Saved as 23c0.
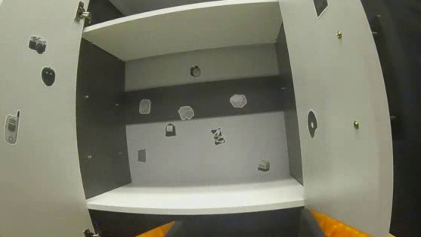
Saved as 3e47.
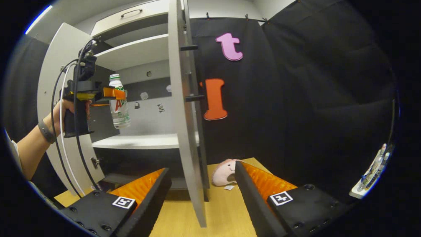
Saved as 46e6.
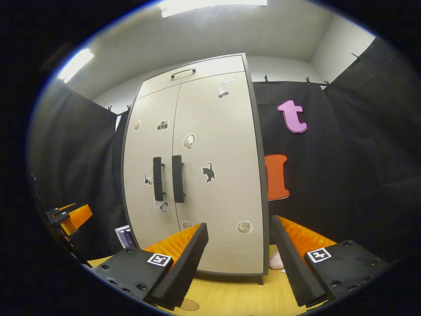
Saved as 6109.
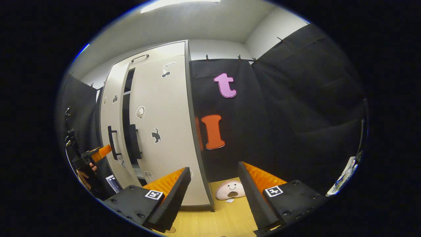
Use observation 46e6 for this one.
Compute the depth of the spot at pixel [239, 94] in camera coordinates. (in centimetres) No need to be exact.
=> Estimated at 40 centimeters.
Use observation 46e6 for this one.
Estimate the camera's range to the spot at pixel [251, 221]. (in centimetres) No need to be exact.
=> Its depth is about 33 centimeters.
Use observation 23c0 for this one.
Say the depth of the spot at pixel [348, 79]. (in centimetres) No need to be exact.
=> 21 centimeters or so.
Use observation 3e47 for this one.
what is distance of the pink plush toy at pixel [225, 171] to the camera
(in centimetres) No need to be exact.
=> About 62 centimeters from the camera.
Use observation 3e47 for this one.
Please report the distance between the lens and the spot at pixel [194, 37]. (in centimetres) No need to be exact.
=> Close to 86 centimeters.
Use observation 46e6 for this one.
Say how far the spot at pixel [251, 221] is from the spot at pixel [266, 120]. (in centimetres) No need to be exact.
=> My estimate is 77 centimeters.
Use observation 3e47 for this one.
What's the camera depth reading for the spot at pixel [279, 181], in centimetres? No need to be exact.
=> Maybe 10 centimeters.
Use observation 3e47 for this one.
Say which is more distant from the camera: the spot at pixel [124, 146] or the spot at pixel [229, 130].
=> I think the spot at pixel [229, 130].
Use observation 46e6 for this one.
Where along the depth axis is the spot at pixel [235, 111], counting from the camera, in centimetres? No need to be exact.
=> It's 39 centimeters away.
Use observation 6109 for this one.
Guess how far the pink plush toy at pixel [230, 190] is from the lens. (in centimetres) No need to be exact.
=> About 51 centimeters.
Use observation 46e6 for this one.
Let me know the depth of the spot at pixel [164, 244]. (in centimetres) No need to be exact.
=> 10 centimeters from the camera.
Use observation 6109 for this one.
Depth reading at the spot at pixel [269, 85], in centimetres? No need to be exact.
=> That's 87 centimeters.
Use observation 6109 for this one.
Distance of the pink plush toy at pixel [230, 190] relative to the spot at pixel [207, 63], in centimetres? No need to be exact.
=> Roughly 128 centimeters.
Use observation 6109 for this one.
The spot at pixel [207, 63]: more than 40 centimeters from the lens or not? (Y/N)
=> Y
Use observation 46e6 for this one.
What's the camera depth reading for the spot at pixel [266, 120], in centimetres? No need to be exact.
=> It's about 86 centimeters away.
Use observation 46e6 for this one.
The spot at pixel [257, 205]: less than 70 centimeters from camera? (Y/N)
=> Y
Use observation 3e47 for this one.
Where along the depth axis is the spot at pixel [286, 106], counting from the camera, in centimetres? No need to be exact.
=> The camera is 93 centimeters from the spot at pixel [286, 106].
